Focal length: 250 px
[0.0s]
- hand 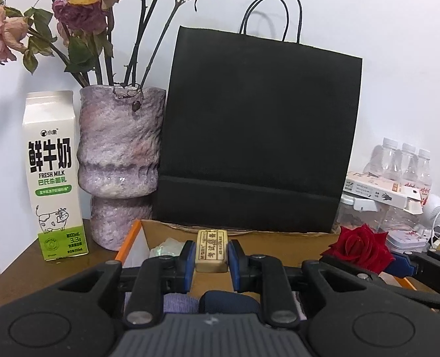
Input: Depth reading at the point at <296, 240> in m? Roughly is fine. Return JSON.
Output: {"estimate_m": 0.33}
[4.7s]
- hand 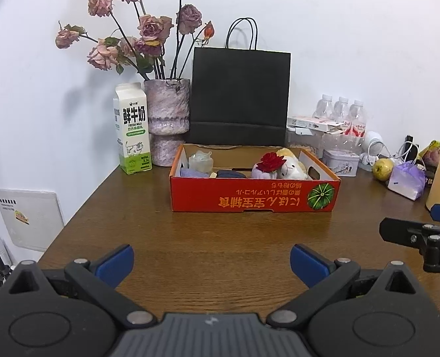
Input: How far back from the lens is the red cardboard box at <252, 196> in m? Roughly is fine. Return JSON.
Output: {"estimate_m": 0.44}
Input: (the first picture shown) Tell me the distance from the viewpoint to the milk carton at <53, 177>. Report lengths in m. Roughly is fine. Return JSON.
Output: {"estimate_m": 0.26}
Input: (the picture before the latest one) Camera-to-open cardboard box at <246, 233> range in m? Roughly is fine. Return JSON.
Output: {"estimate_m": 0.32}
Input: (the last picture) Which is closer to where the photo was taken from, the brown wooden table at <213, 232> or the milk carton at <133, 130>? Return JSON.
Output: {"estimate": "brown wooden table"}
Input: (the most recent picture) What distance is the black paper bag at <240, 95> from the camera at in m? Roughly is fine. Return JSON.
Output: {"estimate_m": 0.61}
